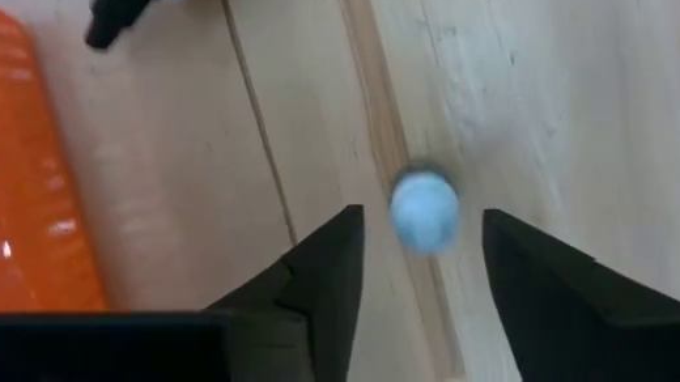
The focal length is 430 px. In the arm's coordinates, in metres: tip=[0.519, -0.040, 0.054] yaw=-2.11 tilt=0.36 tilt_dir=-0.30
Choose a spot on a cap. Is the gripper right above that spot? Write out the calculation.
Cap: at (424, 211)
Going straight down, the gripper lands at: (425, 225)
Gap right in the picture ≈ -0.001 m
Gap up in the picture ≈ 0.007 m
Picture right, in the arm's axes = (cos(yaw), sin(yaw)) = (cos(-2.11), sin(-2.11)) = (-0.513, -0.858)
Picture up, in the arm's axes = (-sin(yaw), cos(yaw)) = (0.858, -0.513)
Move = gap right × picture right + gap up × picture up = -0.001 × (-0.513, -0.858) + 0.007 × (0.858, -0.513) = (0.007, -0.003) m
Target = tip + move = (0.519, -0.040) + (0.007, -0.003) = (0.526, -0.043) m
Length of the move = √(0.007² + (-0.003)²) = 0.008 m
Lined up (within 0.02 m)? 0.008 < 0.02, so yes
